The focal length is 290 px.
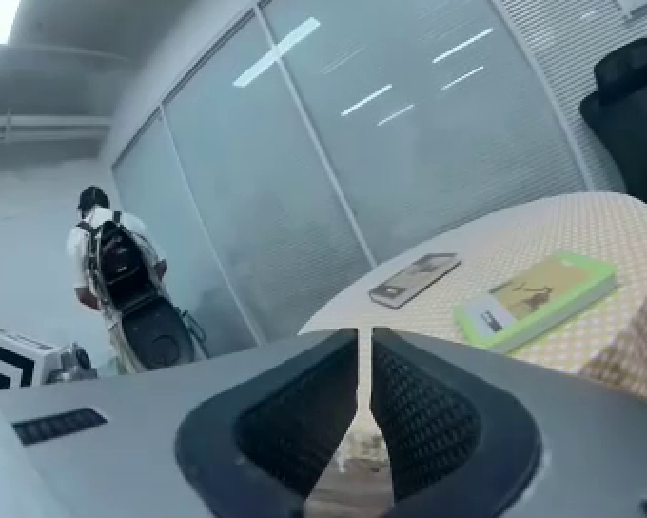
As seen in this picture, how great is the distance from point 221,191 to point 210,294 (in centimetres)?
82.4

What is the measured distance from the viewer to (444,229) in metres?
1.278

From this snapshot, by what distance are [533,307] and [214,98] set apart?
6.490ft

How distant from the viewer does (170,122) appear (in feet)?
6.216

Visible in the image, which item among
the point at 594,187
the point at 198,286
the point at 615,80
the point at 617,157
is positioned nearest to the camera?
the point at 615,80

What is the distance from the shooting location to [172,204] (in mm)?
2127

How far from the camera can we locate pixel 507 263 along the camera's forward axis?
1.941 feet

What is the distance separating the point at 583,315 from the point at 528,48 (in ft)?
3.886

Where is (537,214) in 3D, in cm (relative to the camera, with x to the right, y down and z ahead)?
(65.2, -10.9, 73.3)

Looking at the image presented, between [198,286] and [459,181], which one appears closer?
[459,181]

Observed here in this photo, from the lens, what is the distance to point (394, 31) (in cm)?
104.2

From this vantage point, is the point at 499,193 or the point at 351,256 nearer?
the point at 499,193

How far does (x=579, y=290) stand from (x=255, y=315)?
194.2 centimetres

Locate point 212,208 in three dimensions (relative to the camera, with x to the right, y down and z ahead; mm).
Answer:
(-769, -323, 1924)

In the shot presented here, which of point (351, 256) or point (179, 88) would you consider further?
point (179, 88)

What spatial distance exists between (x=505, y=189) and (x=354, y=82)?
88.5cm

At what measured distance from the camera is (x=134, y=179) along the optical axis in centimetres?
231.3

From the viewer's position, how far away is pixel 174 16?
1.578m

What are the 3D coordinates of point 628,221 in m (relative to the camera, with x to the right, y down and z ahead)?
(0.599, -0.036, 0.387)

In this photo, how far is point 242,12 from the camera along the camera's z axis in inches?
52.03

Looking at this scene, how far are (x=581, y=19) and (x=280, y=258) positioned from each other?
200.0 centimetres

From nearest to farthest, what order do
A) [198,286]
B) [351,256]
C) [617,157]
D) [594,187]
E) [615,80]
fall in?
[615,80]
[617,157]
[594,187]
[351,256]
[198,286]

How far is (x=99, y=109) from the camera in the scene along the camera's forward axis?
232.5 centimetres
